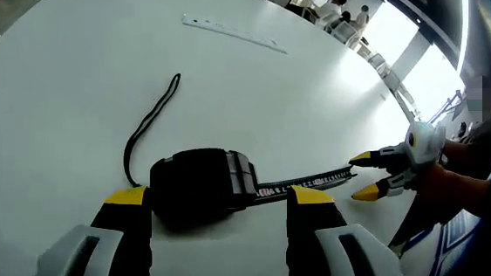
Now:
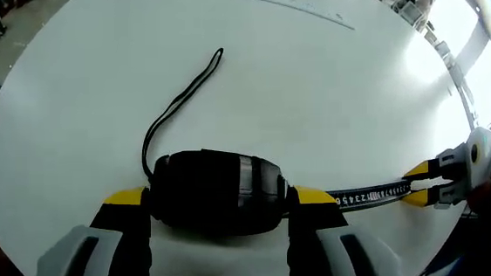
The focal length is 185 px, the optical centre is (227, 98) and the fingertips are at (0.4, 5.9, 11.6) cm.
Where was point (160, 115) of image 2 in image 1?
[136, 129]
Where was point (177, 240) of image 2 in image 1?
[169, 239]
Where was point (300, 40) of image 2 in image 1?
[242, 66]
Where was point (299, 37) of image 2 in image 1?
[241, 62]
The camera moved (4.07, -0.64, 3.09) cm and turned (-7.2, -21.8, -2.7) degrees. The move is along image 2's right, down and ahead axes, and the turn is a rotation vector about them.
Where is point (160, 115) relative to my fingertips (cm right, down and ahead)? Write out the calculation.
In image 1: (136, 129)
Lens distortion: too large to triangulate
Estimated depth ≈ 18.8 cm
Right of the camera ≈ -7.2 cm
Down from the camera ≈ 1.8 cm
From the fingertips = (right, down, depth) − fingertips = (-7.2, 1.8, 18.8) − (0.4, 5.9, 11.6) = (-7.6, -4.1, 7.2) cm
Between the fingers? no
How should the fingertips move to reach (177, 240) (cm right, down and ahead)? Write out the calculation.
In image 1: (169, 239)
Lens distortion: too large to triangulate
Estimated depth ≈ 12.5 cm
Right of the camera ≈ -4.5 cm
Down from the camera ≈ 12.7 cm
From the fingertips = (right, down, depth) − fingertips = (-4.5, 12.7, 12.5) − (0.4, 5.9, 11.6) = (-4.9, 6.8, 0.9) cm
Between the fingers? no
